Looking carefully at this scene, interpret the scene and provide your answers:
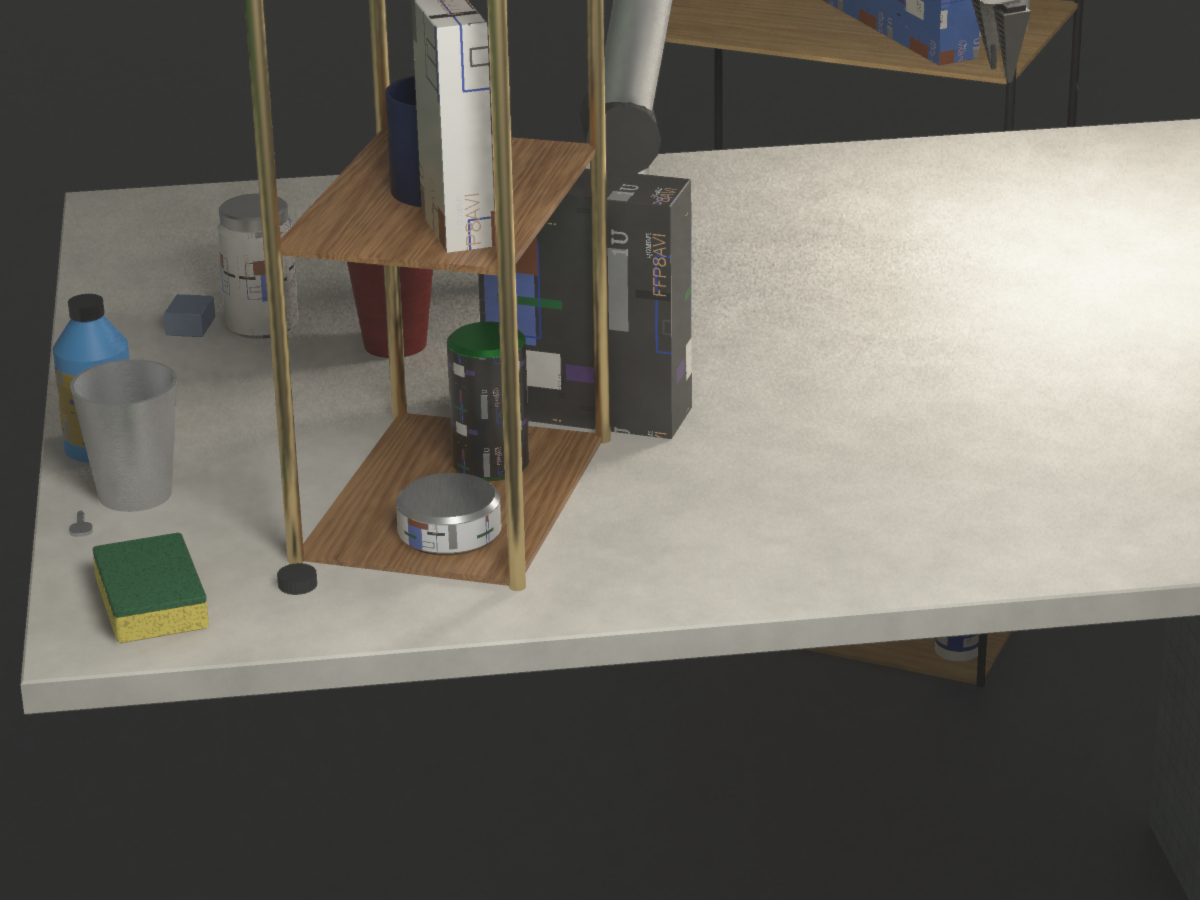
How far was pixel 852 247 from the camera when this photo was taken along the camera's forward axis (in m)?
2.87

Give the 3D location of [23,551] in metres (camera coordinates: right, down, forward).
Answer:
(-0.865, 0.152, 4.298)

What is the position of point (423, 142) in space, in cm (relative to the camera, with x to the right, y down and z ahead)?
(-13.6, -23.6, 220.0)

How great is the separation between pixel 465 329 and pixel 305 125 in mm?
3555

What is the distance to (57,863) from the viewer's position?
358.1 centimetres

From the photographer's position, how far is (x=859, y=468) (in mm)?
2445

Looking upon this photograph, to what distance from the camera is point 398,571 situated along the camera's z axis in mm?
2298

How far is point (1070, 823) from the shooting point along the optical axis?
3620 mm

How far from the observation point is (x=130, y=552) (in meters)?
2.28

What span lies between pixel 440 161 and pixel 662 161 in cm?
95.9

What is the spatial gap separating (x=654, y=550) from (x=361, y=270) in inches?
18.13

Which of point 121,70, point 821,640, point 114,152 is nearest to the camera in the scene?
point 821,640

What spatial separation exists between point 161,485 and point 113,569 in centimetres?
16.2

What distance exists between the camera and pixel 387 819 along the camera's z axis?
11.990 feet

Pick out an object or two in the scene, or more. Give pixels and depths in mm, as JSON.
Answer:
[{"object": "box", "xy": [454, 123], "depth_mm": 2132}, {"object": "cap", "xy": [297, 579], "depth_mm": 2268}]

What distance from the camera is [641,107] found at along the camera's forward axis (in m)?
2.69

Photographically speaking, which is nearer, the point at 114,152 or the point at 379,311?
the point at 379,311

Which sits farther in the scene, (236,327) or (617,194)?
(236,327)
